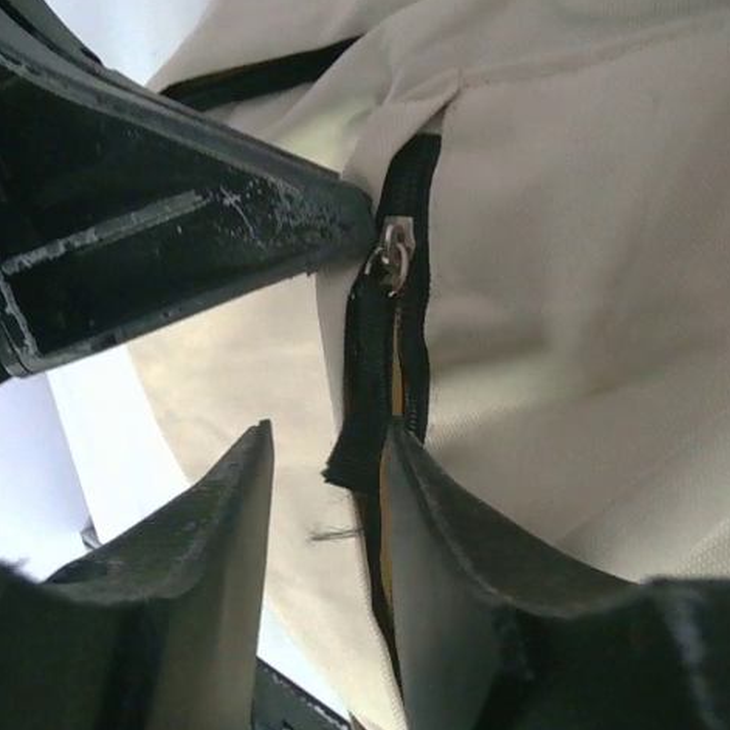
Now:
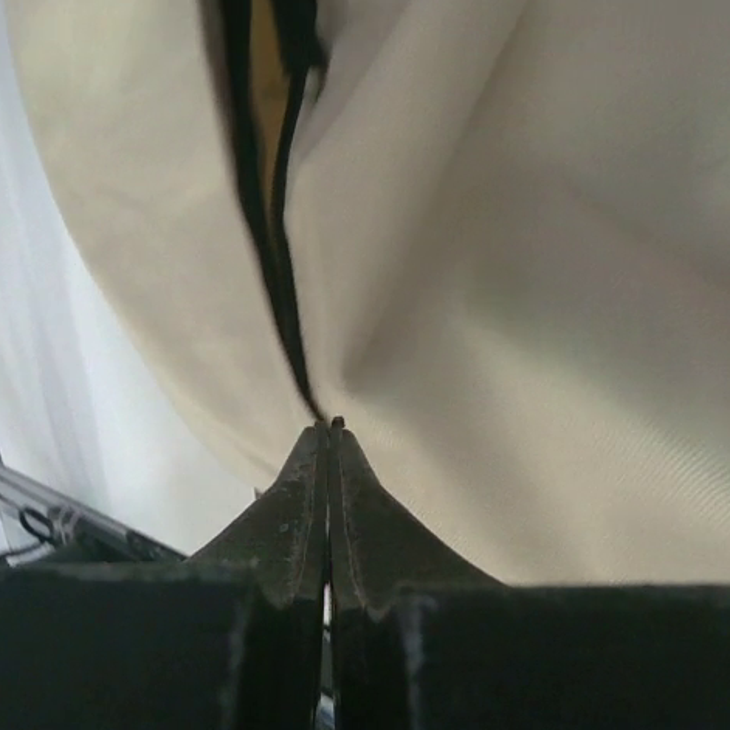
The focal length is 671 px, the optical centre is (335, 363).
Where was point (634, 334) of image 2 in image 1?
hidden
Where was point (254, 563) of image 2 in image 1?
on the gripper
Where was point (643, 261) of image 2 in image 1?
hidden
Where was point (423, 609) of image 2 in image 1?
on the gripper
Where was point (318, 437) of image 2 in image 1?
on the gripper
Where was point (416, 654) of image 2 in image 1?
on the gripper
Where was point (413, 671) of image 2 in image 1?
on the gripper
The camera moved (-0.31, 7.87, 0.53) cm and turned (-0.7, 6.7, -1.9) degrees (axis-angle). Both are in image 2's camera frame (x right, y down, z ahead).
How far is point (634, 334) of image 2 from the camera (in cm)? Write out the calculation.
Match in image 1: hidden, so can't triangulate
Depth by eye ≈ 16.3 cm
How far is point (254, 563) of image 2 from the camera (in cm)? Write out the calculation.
Match in image 1: it moves with the camera, so can't triangulate
Depth by eye ≈ 7.7 cm
